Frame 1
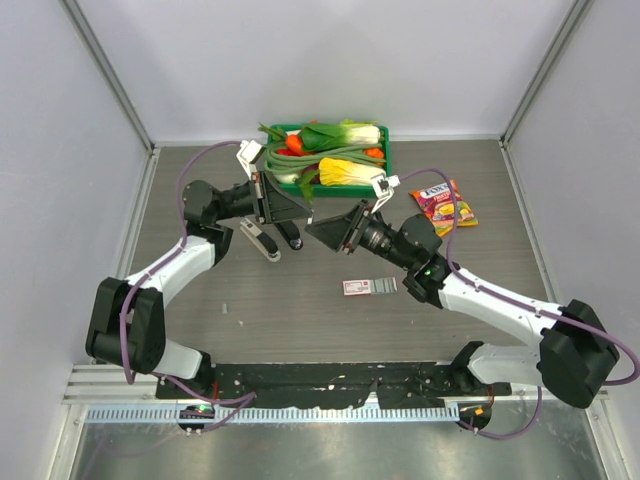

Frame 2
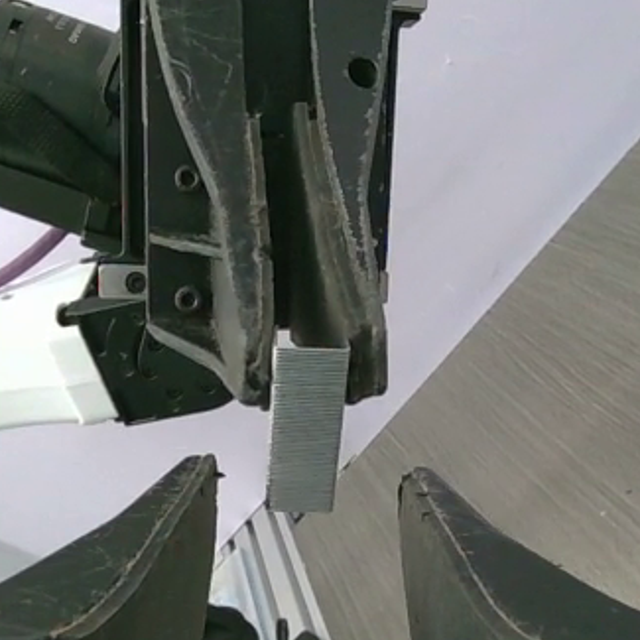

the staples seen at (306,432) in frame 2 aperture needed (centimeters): 1.2
